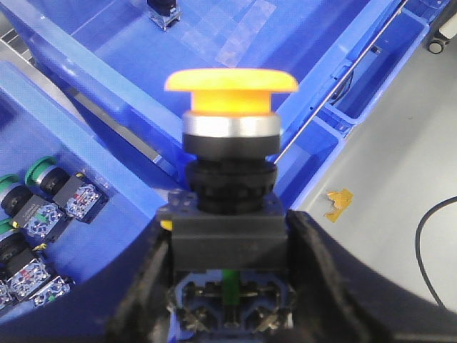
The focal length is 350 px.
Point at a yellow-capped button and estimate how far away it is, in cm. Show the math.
Location: (240, 92)
Edges: (231, 68), (231, 116)
Size in pixels = 116 - 68 = 48 px
Real size ≈ 1.3 cm
Depth = focal length * real size / size in pixels = 350 * 1.3 / 48 = 9.5 cm
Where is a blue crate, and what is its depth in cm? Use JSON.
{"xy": [29, 130], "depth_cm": 40.4}
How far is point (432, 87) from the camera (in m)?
1.051
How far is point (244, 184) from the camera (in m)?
0.100
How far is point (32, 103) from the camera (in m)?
0.245
